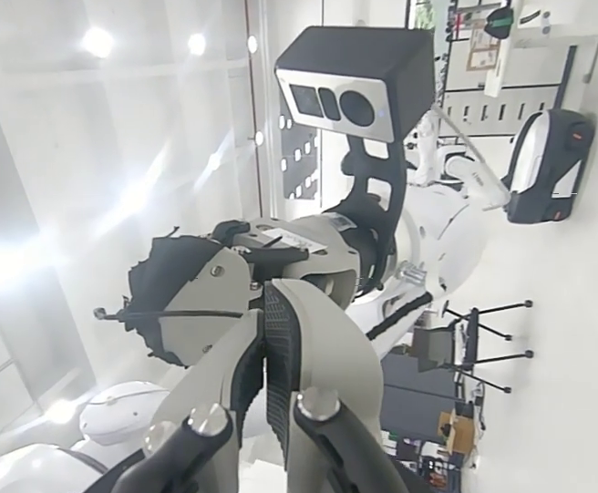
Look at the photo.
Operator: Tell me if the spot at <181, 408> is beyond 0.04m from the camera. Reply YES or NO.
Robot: YES
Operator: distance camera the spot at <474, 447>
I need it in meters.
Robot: 3.77m
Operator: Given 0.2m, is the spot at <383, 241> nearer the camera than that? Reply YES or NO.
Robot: NO
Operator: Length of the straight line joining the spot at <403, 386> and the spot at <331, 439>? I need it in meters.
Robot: 4.45m
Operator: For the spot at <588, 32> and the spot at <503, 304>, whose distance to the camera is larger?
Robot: the spot at <503, 304>
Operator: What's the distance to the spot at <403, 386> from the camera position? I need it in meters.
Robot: 4.14m
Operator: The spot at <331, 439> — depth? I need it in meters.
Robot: 0.07m
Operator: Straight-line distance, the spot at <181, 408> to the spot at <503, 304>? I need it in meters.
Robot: 3.93m
